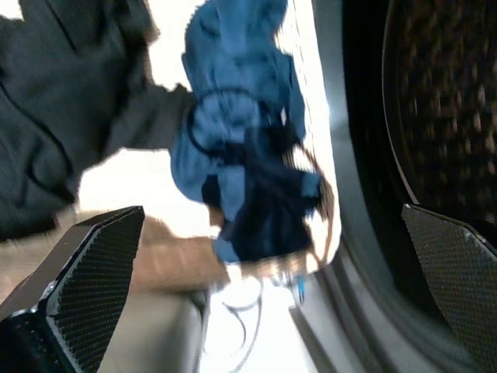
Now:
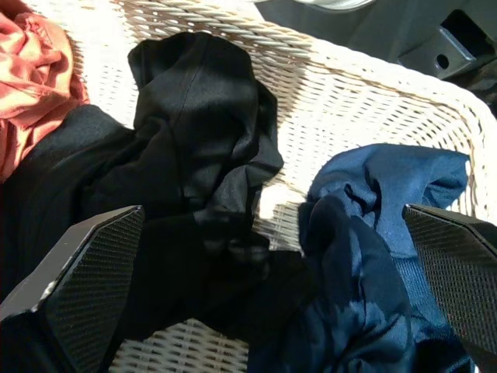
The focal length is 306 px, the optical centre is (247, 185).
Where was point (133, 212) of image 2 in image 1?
on the gripper
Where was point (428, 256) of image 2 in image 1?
on the gripper
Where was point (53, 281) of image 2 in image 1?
on the gripper
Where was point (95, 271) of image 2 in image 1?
on the gripper
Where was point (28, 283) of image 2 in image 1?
on the gripper
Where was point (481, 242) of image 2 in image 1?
on the gripper
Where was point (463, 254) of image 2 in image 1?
on the gripper
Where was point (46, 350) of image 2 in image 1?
on the gripper
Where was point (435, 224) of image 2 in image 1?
on the gripper
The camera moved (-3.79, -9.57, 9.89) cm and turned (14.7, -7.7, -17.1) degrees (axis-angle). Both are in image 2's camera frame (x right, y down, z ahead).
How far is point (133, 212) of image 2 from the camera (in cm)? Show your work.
Match in image 1: it moves with the camera, so can't triangulate
Depth by eye ≈ 9.9 cm
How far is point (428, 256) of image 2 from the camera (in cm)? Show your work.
Match in image 1: it moves with the camera, so can't triangulate
Depth by eye ≈ 9.2 cm
